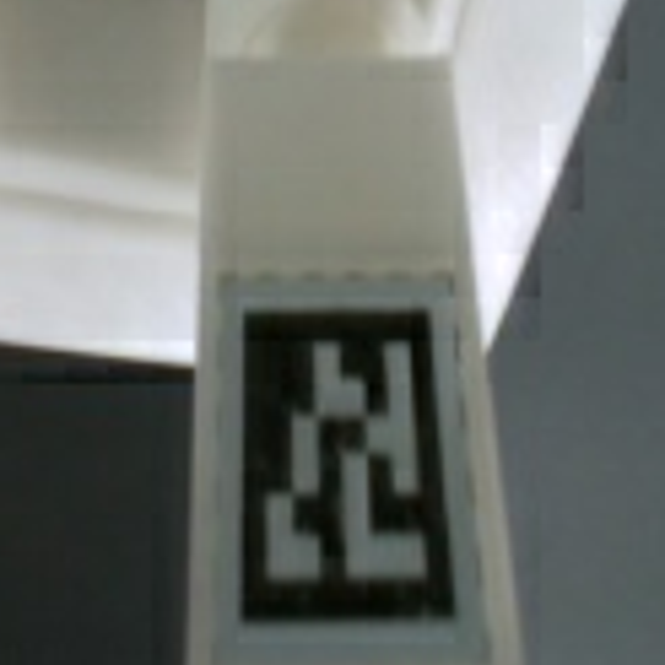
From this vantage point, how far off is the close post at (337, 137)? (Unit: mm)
99 millimetres
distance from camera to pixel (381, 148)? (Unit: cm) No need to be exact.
10 centimetres
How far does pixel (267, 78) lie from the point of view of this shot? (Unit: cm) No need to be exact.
10 centimetres
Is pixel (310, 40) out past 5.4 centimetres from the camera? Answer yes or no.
yes
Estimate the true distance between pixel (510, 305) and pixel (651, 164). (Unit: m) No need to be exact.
0.03 metres
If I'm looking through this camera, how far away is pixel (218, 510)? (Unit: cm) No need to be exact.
8 centimetres
